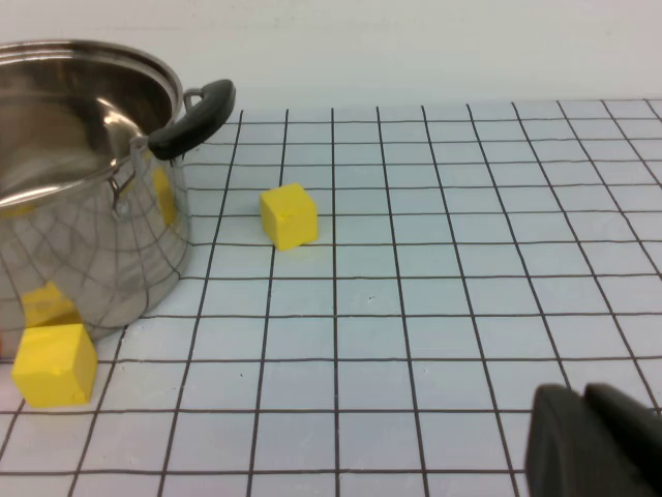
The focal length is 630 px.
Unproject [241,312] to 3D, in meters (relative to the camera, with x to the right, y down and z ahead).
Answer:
(-0.067, 0.038, 0.479)

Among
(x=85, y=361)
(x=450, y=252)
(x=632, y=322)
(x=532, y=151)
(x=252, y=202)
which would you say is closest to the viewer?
(x=85, y=361)

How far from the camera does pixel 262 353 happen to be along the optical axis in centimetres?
44.7

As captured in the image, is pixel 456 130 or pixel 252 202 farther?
pixel 456 130

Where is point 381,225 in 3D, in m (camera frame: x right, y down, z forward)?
(0.047, -0.033, 0.566)

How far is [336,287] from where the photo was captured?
0.501 metres

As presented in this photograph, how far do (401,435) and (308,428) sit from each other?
0.059 meters

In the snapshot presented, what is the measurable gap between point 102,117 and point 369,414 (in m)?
0.320

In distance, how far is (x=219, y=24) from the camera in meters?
0.666

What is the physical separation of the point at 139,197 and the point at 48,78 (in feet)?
0.560

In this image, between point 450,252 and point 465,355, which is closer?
point 465,355

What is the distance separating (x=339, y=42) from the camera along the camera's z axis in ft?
2.252

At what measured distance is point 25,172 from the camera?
532mm

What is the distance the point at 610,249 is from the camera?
0.541m

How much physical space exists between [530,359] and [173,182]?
281mm

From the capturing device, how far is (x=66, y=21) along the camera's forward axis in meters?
0.654

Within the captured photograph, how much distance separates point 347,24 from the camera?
67.4 centimetres

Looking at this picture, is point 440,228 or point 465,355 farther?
point 440,228

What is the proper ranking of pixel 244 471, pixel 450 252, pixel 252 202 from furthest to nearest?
pixel 252 202, pixel 450 252, pixel 244 471

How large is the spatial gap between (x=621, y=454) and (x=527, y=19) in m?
0.682

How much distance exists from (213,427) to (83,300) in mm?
121

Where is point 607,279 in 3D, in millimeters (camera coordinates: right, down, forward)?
(225, 14, 512)

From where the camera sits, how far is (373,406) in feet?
1.353
